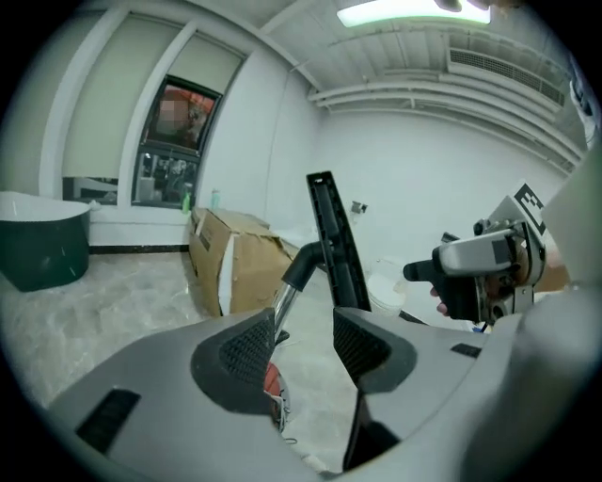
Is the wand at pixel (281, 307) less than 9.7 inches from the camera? Yes.
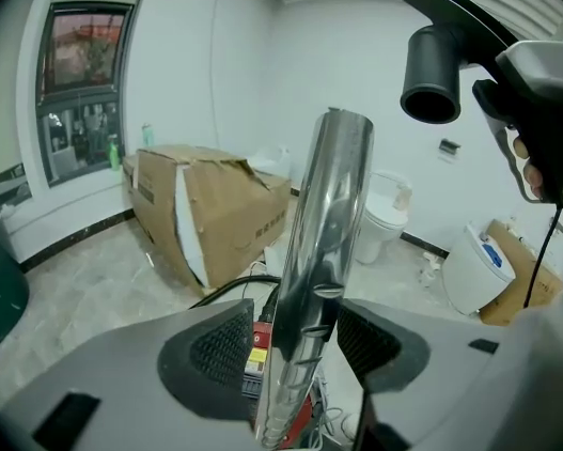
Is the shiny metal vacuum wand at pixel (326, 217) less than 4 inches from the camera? Yes.
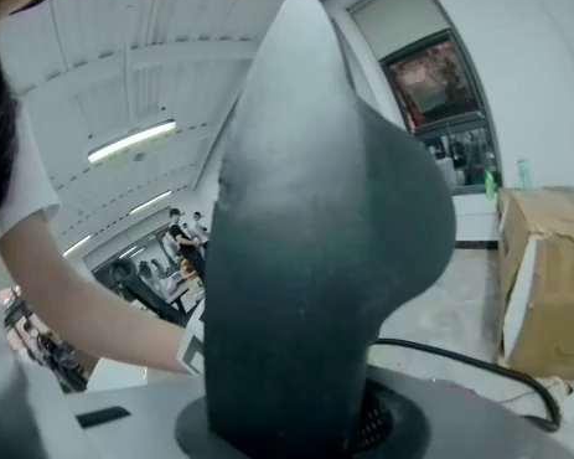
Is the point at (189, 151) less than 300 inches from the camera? Yes.
